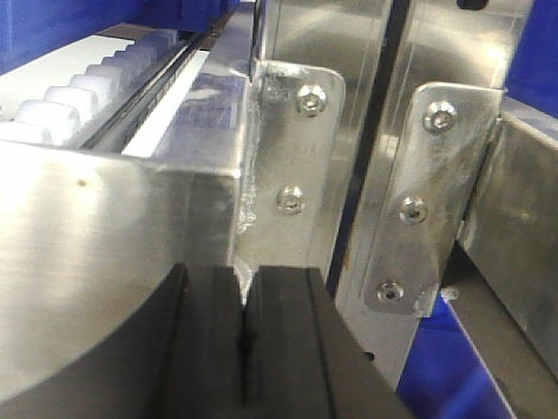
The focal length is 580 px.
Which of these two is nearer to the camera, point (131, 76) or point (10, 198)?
point (10, 198)

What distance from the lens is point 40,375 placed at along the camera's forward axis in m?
0.130

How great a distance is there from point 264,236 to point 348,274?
0.045 m

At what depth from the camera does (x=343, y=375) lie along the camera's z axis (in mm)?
79

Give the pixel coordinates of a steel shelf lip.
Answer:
(47,266)

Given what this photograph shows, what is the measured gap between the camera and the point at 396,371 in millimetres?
367

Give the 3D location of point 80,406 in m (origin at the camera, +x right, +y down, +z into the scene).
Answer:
(-0.021, 0.021, 0.061)

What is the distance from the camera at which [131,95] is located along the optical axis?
0.416 m

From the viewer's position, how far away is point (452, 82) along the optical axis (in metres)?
0.234

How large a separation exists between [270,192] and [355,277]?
2.46 inches

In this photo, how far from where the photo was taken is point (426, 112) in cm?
23.8

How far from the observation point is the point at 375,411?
0.236ft

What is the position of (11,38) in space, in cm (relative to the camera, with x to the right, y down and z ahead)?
(-12.1, -7.8, 25.4)

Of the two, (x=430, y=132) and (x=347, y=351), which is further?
(x=430, y=132)

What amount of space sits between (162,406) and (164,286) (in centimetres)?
3.2

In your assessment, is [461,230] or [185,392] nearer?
[185,392]

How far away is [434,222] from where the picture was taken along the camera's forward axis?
26.7 centimetres

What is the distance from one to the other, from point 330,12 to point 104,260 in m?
0.159
